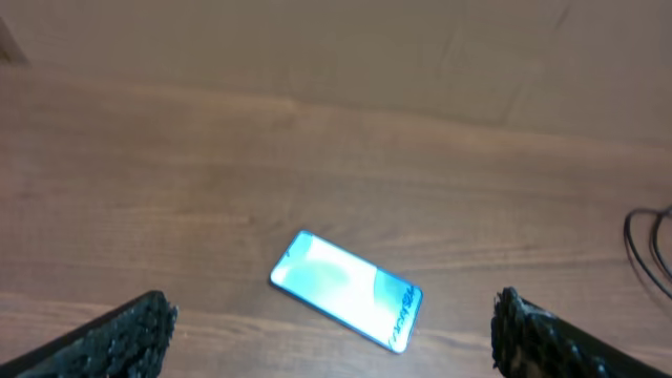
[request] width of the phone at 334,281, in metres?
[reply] 0.07 m
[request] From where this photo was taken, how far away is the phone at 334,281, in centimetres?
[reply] 37 cm
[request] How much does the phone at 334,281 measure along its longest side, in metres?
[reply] 0.16 m
